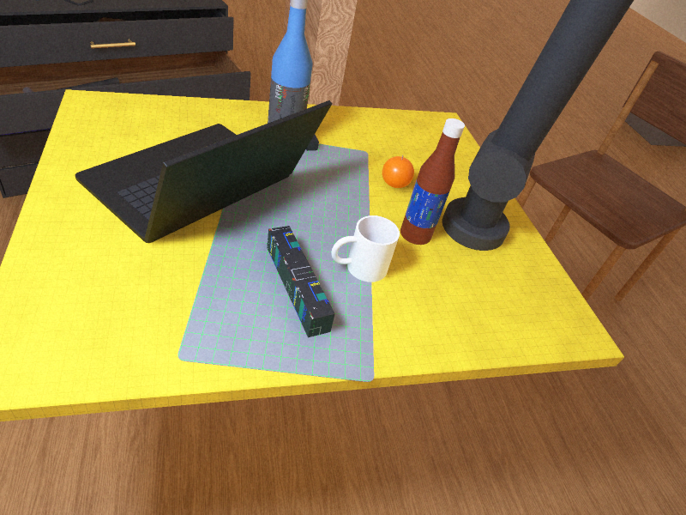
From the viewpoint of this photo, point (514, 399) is sixty-four inches away.
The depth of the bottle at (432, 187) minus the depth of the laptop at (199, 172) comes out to four inches.
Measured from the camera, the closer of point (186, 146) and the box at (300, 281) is the box at (300, 281).
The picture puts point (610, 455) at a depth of sixty-one inches.
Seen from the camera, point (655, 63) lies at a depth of sixty-seven inches.
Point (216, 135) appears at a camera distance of forty-one inches.
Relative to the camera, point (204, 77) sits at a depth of sixty-nine inches.
